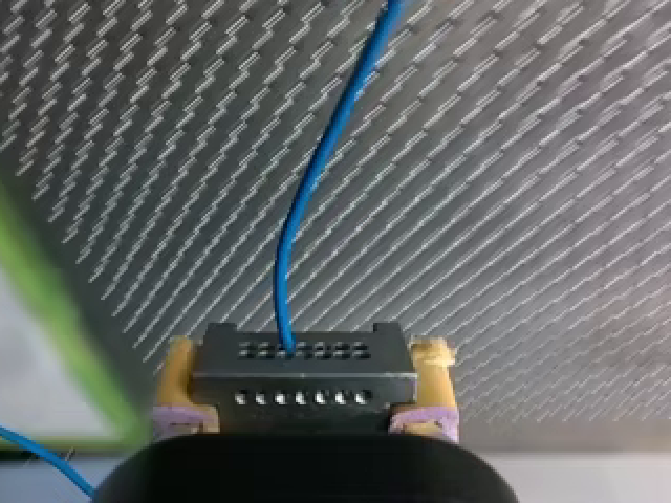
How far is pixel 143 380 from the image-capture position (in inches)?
21.15

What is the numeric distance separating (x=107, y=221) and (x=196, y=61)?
0.461ft

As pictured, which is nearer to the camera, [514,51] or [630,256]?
[514,51]

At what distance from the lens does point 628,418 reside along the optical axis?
50.6 cm

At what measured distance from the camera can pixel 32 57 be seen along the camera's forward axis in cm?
33.2

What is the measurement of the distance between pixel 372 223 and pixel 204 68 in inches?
5.52

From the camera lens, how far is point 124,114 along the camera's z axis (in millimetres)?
353

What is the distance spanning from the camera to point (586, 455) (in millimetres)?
550

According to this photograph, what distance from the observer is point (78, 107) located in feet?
1.154

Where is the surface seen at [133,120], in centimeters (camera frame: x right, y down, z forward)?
(-11.5, -7.5, 35.6)

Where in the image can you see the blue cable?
[319, 162]

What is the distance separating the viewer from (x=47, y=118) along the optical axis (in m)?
0.358

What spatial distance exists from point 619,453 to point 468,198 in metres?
0.307

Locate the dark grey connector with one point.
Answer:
(302, 369)

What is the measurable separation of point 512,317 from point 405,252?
89mm

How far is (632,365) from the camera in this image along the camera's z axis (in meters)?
0.459

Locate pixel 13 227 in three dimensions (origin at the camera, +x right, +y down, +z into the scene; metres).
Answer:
(-0.220, -0.017, 0.422)

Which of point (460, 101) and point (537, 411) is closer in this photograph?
point (460, 101)

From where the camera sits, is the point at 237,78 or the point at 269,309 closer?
the point at 237,78
